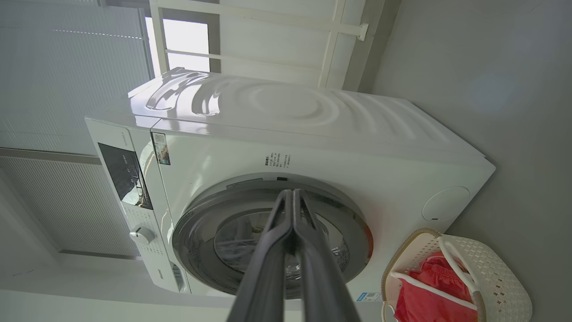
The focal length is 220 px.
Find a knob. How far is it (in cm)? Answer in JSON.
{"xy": [141, 235], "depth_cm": 54.8}
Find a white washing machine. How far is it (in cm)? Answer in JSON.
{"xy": [213, 140], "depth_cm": 39.9}
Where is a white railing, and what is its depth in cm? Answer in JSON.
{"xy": [332, 25], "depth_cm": 106.3}
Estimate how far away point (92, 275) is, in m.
1.851
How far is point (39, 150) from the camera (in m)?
1.558
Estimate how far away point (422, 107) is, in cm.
72.8
